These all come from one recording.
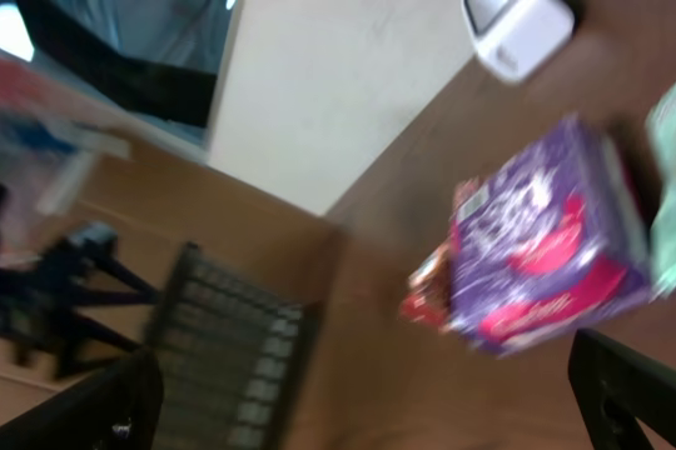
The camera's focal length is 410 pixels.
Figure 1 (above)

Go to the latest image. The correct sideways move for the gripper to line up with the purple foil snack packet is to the right.
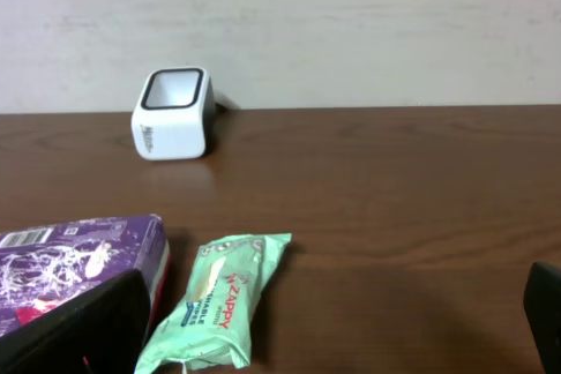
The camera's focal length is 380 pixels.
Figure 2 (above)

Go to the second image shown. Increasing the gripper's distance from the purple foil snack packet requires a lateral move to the right.
